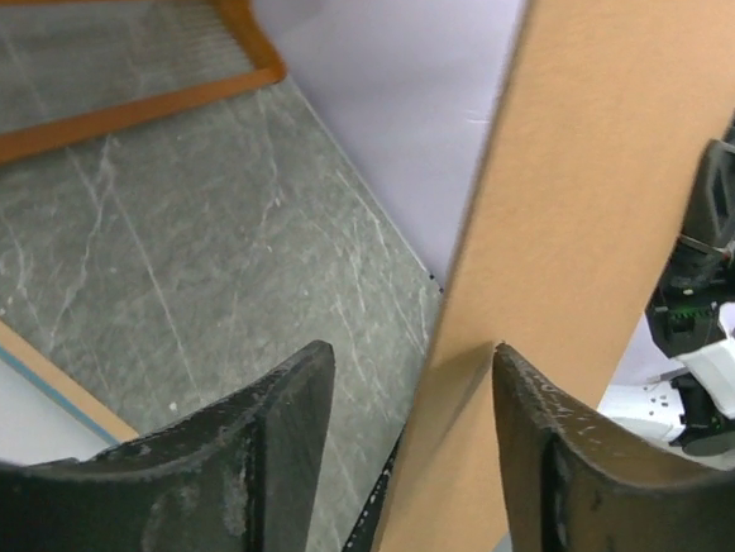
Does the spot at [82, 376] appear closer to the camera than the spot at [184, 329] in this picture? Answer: yes
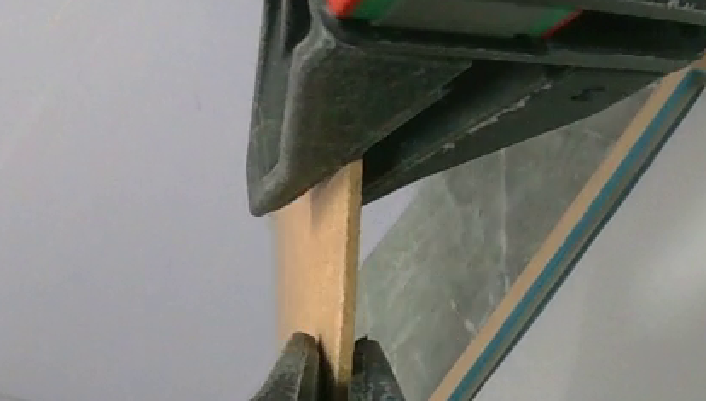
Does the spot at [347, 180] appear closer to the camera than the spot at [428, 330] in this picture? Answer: yes
